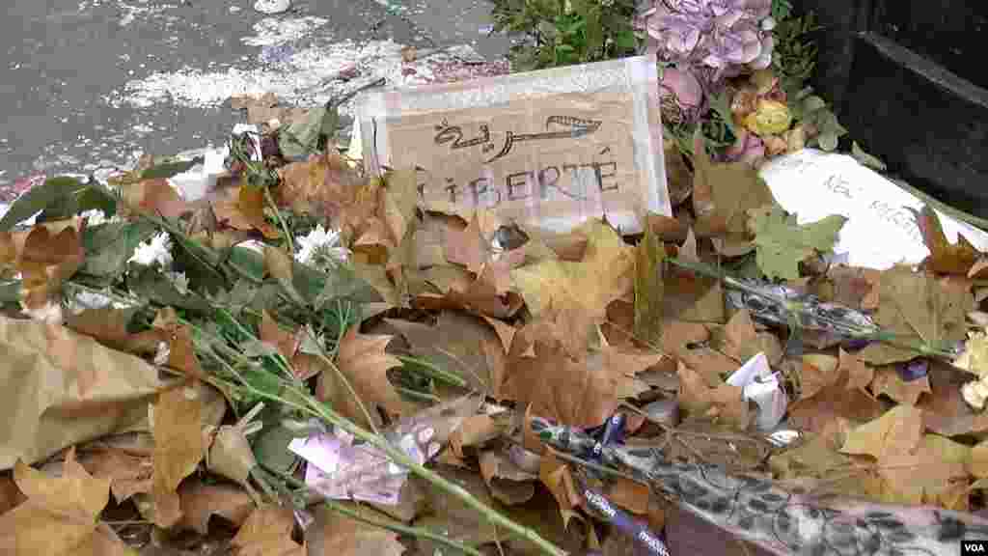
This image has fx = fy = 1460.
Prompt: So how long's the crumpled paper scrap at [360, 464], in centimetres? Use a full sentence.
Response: Tip to tip, the crumpled paper scrap at [360, 464] measures about 13 cm.

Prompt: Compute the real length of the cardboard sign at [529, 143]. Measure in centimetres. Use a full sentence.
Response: The estimated length of the cardboard sign at [529, 143] is 38 cm.

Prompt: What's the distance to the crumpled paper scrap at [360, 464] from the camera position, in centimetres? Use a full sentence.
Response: The estimated depth of the crumpled paper scrap at [360, 464] from the camera is 147 cm.

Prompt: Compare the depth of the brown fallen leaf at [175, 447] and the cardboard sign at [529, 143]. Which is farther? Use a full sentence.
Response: In terms of distance to the camera, between the brown fallen leaf at [175, 447] and the cardboard sign at [529, 143] the larger belongs to the cardboard sign.

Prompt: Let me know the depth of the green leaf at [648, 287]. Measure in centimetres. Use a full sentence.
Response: The camera sees the green leaf at [648, 287] at a depth of 163 cm.

